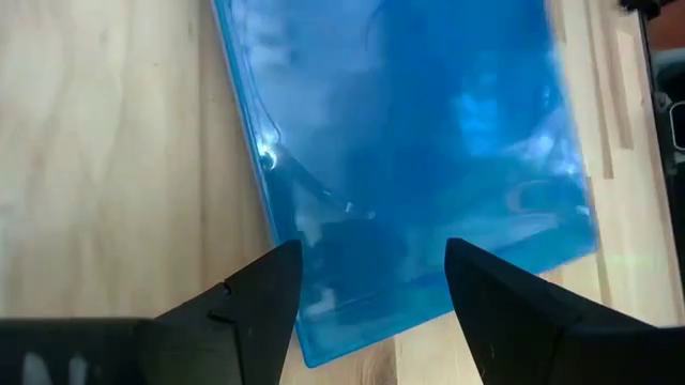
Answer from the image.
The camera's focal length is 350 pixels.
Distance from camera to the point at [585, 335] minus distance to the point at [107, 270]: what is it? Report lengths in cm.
Roughly -4.7 centimetres.

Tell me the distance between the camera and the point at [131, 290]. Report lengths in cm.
The camera is 10.2 centimetres from the point at [131, 290].

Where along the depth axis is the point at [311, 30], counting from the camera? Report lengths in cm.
Estimated at 14.1 centimetres.

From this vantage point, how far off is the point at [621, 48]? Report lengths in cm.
Looks like 30.7 centimetres.

